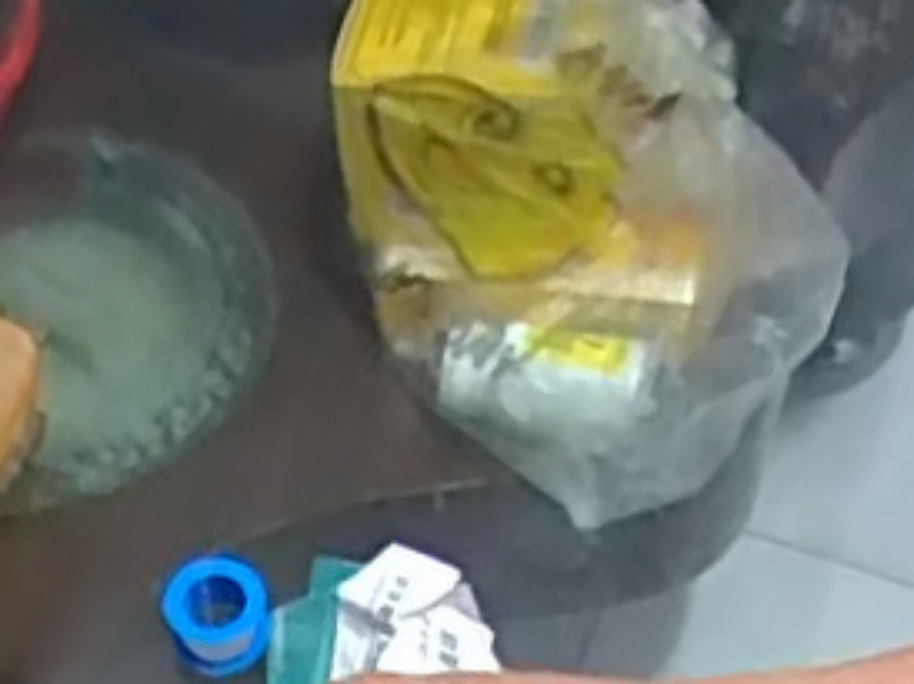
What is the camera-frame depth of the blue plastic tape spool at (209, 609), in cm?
46.5
